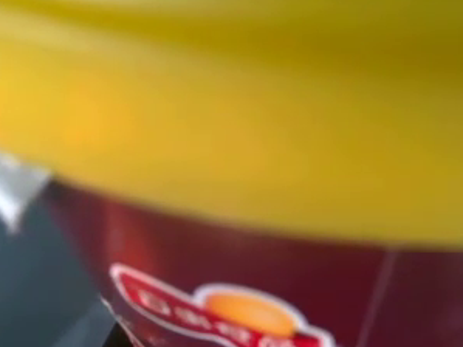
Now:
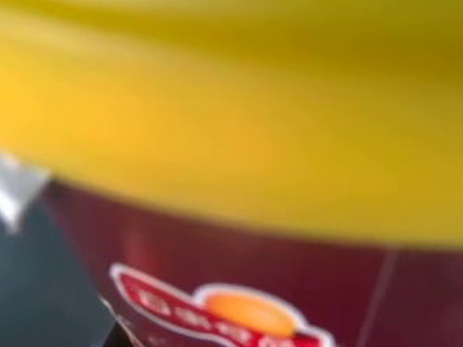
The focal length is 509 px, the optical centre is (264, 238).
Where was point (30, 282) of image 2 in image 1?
[22, 258]
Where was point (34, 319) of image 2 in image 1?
[26, 292]
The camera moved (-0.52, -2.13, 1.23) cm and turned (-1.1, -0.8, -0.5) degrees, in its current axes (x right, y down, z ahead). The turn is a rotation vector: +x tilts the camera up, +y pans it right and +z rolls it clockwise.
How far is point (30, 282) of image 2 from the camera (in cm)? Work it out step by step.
In image 1: (22, 258)
Lens distortion: small
Corrected for the turn = (22, 258) rotated by (1.1, 0.8, 0.5) degrees = (31, 246)
Disparity in y = 246 - 282 = -36 px
Pixels from centre = 246 - 238 = 8 px
Depth = (focal length * move down - pixels from centre * move ahead) / disparity = (509 * (-2.13) - 8 * 1.23) / (-36) = (-1084.17 - 9.84) / (-36) = -1094.01 / (-36) = 30.4 cm
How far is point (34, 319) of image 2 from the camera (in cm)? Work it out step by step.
In image 1: (26, 292)
Lens distortion: small
Corrected for the turn = (26, 292) rotated by (1.1, 0.8, 0.5) degrees = (35, 280)
Disparity in y = 280 - 319 = -39 px
Pixels from centre = 280 - 238 = 42 px
Depth = (focal length * move down - pixels from centre * move ahead) / disparity = (509 * (-2.13) - 42 * 1.23) / (-39) = (-1084.17 - 51.66) / (-39) = -1135.83 / (-39) = 29.1 cm
